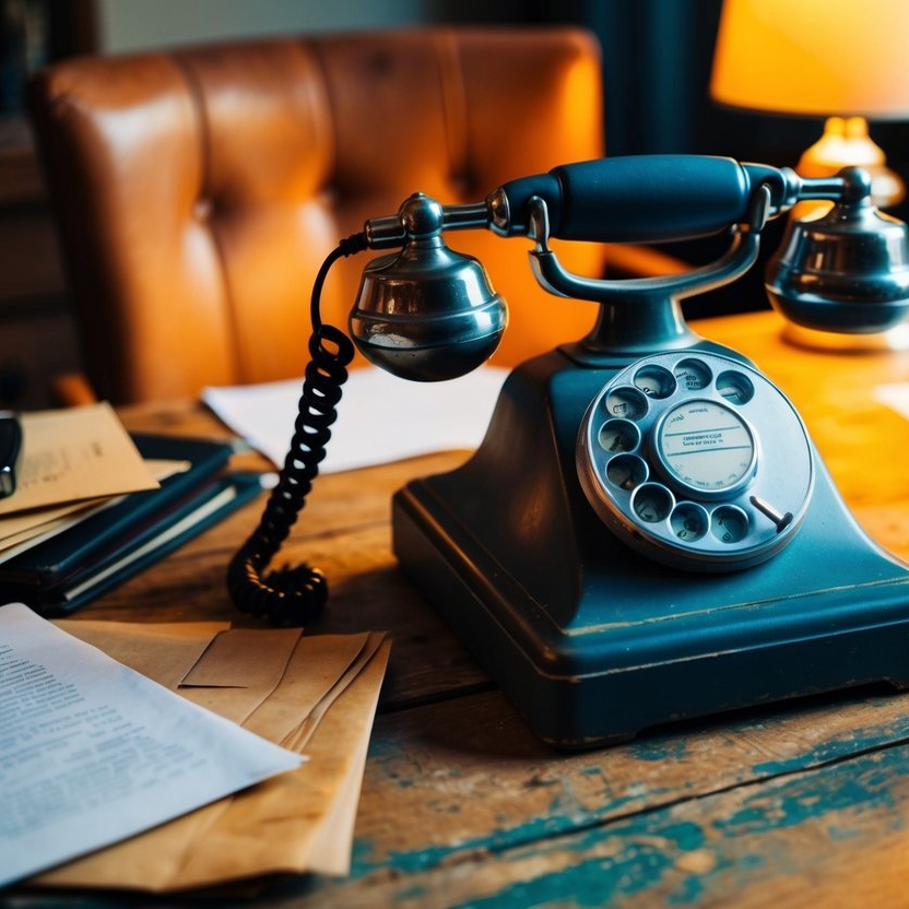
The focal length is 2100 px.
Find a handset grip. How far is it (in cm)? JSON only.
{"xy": [639, 198], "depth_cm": 87.5}
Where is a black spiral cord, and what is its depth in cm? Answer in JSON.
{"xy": [297, 477], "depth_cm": 94.5}
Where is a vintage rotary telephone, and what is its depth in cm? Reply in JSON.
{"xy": [627, 458], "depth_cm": 85.5}
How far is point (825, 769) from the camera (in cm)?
81.5
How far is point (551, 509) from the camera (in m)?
0.864
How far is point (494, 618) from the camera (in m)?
0.863
